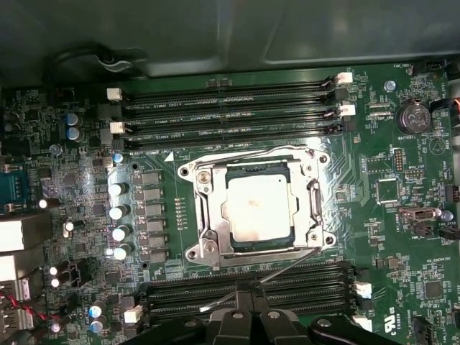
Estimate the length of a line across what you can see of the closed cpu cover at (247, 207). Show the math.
Actual size ~ 8.2 cm
Edges: (196, 214), (320, 199)
Apparent size = sqrt((320 - 196)**2 + (214 - 199)**2) = 125 px
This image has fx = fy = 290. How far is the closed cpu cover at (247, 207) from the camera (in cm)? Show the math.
Distance from the camera = focal length * actual size / apparent size = 290 * 8.2 / 125 = 19.0 cm
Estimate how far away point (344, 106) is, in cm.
17.7
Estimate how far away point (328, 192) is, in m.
0.196
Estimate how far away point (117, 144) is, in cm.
16.9
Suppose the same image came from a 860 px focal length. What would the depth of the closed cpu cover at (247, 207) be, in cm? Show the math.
Distance from the camera = focal length * actual size / apparent size = 860 * 8.2 / 125 = 56.4 cm
